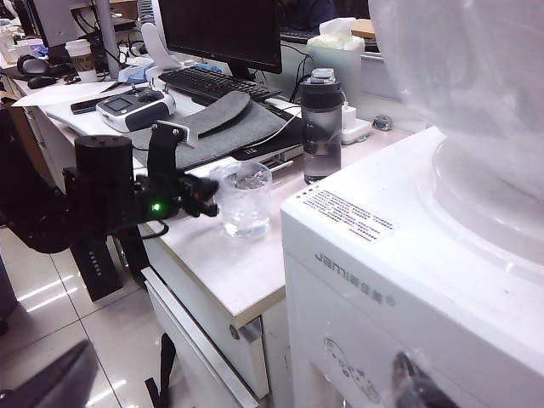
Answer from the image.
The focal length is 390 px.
Operator: How far left or right of the fingertips is the dispenser? Roughly is fine. Spell it out.
Robot: right three inches
Operator: What forward advance puts the fingertips level with the dispenser? Roughly is fine. Spell it out.
Robot: four inches
